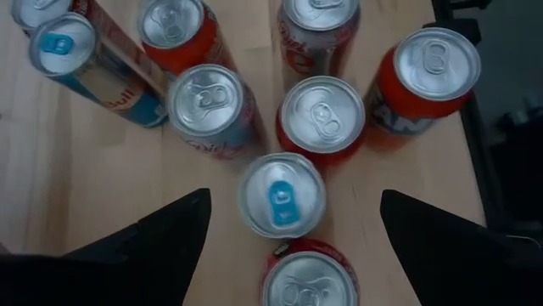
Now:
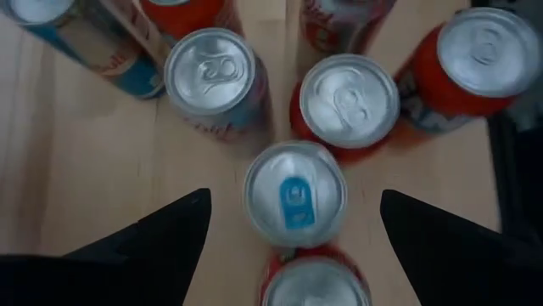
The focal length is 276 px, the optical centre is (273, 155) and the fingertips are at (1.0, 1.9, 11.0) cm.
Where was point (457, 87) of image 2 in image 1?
[414, 95]
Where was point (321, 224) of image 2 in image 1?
[304, 219]
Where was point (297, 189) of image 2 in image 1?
[283, 191]
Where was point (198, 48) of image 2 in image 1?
[194, 82]
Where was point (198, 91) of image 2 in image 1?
[197, 117]
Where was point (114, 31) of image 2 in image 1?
[123, 72]
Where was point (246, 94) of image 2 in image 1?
[237, 116]
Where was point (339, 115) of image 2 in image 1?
[316, 127]
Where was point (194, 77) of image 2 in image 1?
[193, 106]
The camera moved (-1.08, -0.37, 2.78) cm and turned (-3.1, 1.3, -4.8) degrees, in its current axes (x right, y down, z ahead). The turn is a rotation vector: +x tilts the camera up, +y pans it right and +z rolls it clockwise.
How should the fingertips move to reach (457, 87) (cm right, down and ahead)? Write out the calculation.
In image 1: (414, 95)
Lens distortion: small
Without the rotation = (414, 95) rotated by (3.1, -1.3, 4.8) degrees = (413, 92)
Parallax in x = 413 - 457 = -44 px
Pixels from centre = 413 - 273 = 140 px
Depth = (focal length · move right - pixels from centre · move ahead) / parallax = (276 · (-1.08) - 140 · 2.78) / (-44) = (-298.08 - 389.2) / (-44) = -687.28 / (-44) = 15.6 cm
Right of the camera ≈ 10.6 cm
Down from the camera ≈ -3.9 cm
From the fingertips = (right, down, depth) - fingertips = (10.6, -3.9, 15.6) - (1.0, 1.9, 11.0) = (9.6, -5.8, 4.6) cm
Between the fingers? no
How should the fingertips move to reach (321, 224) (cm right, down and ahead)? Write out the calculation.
In image 1: (304, 219)
Lens distortion: small
Without the rotation = (304, 219) rotated by (3.1, -1.3, 4.8) degrees = (293, 205)
Parallax in x = 293 - 321 = -28 px
Pixels from centre = 293 - 273 = 20 px
Depth = (focal length · move right - pixels from centre · move ahead) / parallax = (276 · (-1.08) - 20 · 2.78) / (-28) = (-298.08 - 55.6) / (-28) = -353.68 / (-28) = 12.6 cm
Right of the camera = (x - centre x) · depth / focal length = (321 - 273) · 12.6 / 276 = 2.2 cm
Down from the camera = (y - centre y) · depth / focal length = (224 - 155) · 12.6 / 276 = 3.1 cm
From the fingertips = (right, down, depth) - fingertips = (2.2, 3.1, 12.6) - (1.0, 1.9, 11.0) = (1.2, 1.2, 1.6) cm
Between the fingers? maybe
